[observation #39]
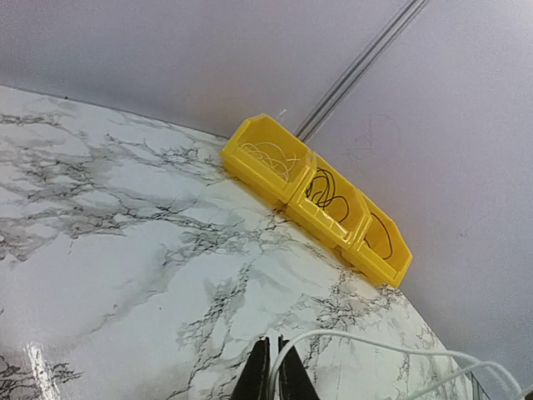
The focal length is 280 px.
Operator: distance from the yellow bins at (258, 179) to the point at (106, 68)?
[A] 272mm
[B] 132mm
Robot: A
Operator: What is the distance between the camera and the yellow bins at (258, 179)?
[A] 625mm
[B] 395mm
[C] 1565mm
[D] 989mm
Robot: B
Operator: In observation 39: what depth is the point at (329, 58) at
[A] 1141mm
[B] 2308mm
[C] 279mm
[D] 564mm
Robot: D
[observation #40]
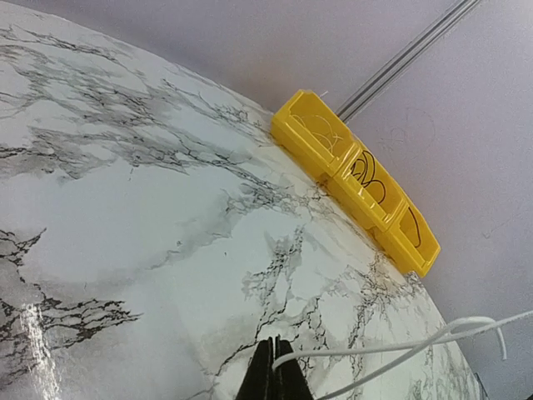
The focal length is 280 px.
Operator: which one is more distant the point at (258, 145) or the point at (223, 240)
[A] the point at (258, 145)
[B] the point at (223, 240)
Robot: A
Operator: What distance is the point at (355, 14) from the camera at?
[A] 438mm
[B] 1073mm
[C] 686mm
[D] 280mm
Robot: A
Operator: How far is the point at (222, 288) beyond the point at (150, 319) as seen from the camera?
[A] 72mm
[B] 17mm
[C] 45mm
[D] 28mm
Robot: C
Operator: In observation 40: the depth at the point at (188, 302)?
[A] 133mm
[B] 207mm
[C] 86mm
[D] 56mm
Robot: A
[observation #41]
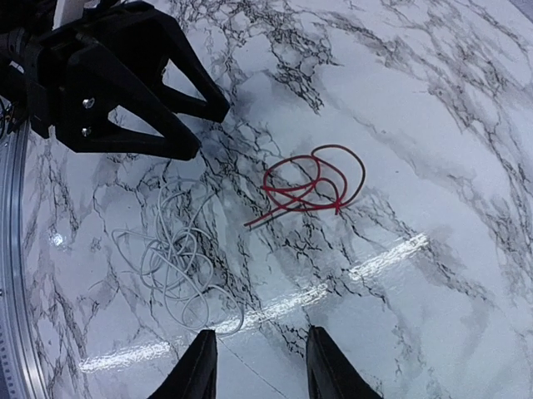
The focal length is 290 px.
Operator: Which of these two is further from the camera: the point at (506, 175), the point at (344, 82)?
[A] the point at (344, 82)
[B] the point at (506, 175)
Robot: A
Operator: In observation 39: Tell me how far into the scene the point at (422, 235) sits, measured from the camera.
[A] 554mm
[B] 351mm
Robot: A
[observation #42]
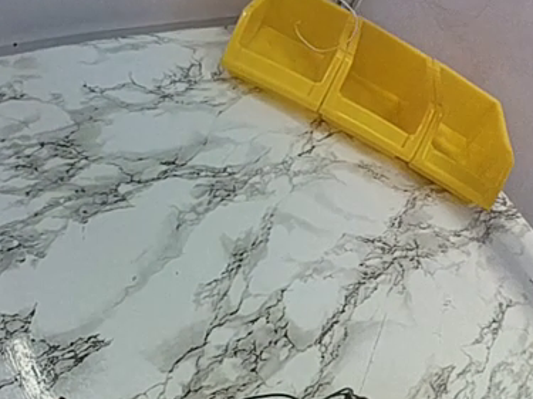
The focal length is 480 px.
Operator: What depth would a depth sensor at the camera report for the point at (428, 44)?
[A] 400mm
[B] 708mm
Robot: B
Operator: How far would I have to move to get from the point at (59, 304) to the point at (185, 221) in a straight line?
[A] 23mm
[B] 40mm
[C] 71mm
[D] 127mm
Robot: D
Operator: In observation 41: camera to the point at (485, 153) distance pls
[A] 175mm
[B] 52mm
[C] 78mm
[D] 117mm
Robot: A
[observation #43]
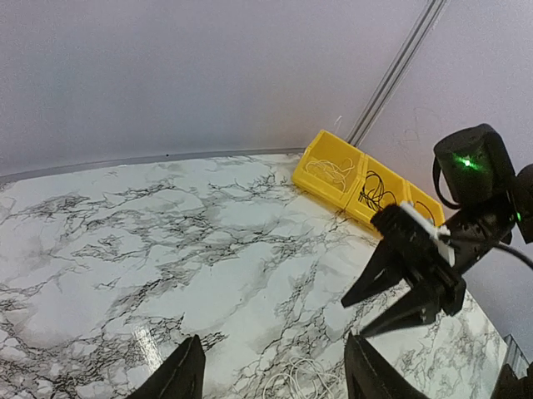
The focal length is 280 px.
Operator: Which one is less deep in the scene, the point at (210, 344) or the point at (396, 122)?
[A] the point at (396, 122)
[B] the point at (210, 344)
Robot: B
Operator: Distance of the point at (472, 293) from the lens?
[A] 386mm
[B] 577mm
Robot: B
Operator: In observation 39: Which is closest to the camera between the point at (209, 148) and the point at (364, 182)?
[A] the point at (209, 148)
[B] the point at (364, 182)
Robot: A
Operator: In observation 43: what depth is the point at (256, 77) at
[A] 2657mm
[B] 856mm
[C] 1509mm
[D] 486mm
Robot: D
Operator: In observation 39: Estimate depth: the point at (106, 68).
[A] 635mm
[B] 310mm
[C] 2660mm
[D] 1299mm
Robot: B
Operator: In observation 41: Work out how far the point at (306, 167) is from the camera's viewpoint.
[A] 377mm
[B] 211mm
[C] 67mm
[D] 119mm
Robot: B
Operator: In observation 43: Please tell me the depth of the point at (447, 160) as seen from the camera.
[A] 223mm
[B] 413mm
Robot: A
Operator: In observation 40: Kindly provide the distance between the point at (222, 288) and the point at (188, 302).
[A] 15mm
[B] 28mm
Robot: B
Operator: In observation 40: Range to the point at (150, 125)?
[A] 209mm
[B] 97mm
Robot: A
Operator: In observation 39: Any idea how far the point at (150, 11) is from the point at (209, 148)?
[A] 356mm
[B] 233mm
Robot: B
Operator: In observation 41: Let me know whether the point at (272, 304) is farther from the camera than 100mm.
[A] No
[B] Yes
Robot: B
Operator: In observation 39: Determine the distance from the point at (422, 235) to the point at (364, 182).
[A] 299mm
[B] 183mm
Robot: B
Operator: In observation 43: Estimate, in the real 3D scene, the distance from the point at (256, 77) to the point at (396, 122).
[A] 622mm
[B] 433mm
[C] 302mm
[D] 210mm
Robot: B
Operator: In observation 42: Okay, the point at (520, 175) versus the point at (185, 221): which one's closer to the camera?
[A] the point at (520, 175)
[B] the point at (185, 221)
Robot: B
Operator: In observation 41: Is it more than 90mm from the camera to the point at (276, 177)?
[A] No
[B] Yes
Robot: B
